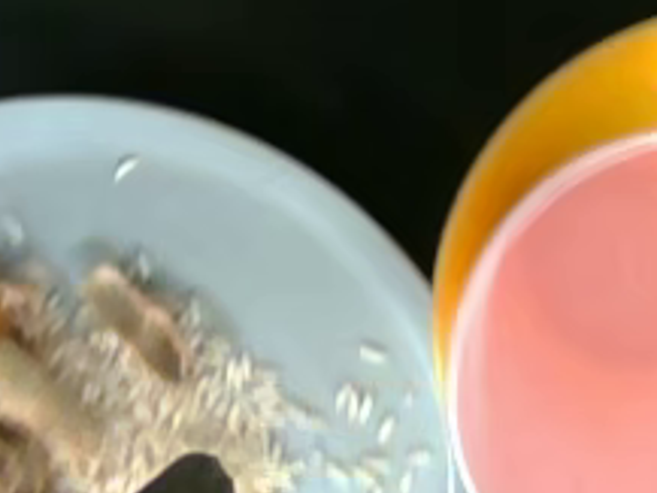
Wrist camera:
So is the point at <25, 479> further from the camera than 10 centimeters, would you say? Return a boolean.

true

